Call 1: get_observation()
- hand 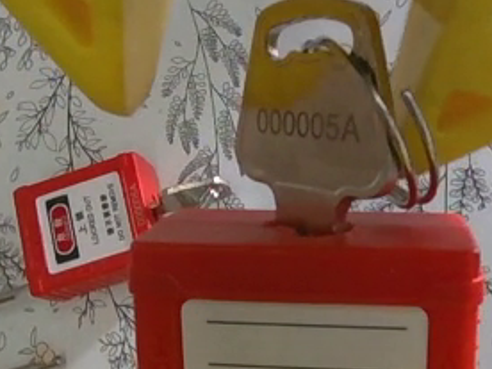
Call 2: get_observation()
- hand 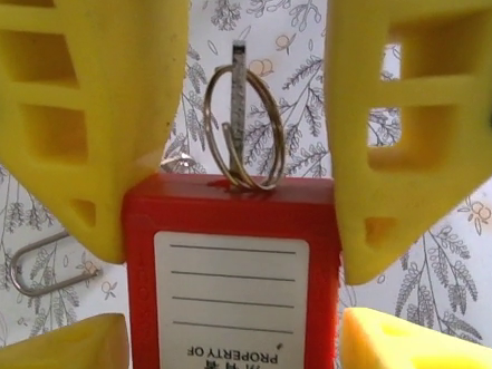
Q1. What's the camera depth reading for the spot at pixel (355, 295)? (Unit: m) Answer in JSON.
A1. {"estimate_m": 0.208}

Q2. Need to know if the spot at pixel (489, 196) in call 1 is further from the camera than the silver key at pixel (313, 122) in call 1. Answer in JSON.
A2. {"estimate": true}

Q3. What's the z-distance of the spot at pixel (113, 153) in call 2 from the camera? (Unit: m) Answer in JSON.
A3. {"estimate_m": 0.066}

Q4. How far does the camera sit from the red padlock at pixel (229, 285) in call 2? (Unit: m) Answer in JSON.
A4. {"estimate_m": 0.075}

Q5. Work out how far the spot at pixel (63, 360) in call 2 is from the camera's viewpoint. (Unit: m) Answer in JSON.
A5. {"estimate_m": 0.071}

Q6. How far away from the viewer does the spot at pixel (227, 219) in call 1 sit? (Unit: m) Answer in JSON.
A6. {"estimate_m": 0.083}

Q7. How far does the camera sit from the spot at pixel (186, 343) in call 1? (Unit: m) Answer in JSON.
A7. {"estimate_m": 0.076}

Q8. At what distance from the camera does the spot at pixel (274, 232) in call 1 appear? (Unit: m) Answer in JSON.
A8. {"estimate_m": 0.077}

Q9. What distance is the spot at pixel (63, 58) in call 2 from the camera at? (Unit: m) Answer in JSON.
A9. {"estimate_m": 0.061}

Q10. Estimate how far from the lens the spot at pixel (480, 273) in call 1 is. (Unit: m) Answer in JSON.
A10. {"estimate_m": 0.069}

